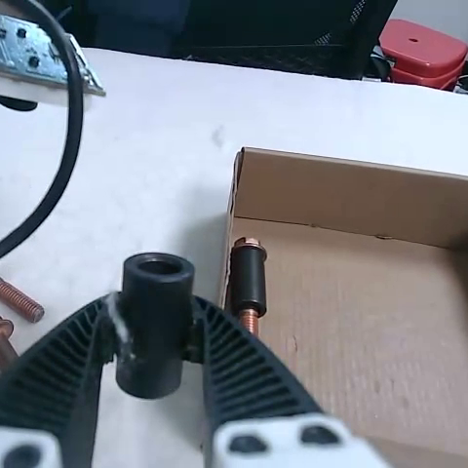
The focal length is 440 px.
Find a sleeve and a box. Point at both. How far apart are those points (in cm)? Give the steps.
Sleeve: at (156, 293), depth ≈ 11.6 cm
Box: at (339, 190), depth ≈ 30.1 cm
Offset across the image ≈ 12.7 cm
Depth offset = 30.1 - 11.6 = 18.5 cm
Straight-line distance = √(offset across the image² + depth offset²) = √(12.7² + 18.5²) = 22.4 cm
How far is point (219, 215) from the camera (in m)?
0.34
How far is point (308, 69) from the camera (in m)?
0.80
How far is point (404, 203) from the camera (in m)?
0.30
